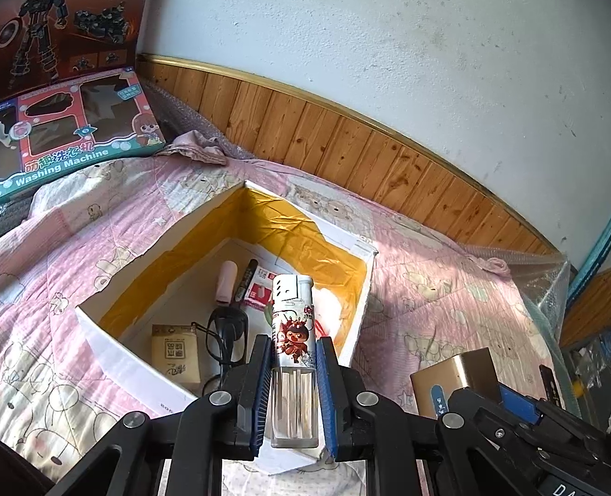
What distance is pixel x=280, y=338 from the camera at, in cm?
11.9 cm.
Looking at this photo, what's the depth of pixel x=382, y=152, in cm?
72.9 cm.
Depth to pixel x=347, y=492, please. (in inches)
9.1 in.
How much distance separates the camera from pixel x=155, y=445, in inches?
2.2 in.
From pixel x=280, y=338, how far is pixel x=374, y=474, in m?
0.076 m.
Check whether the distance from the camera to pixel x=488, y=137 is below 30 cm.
No.
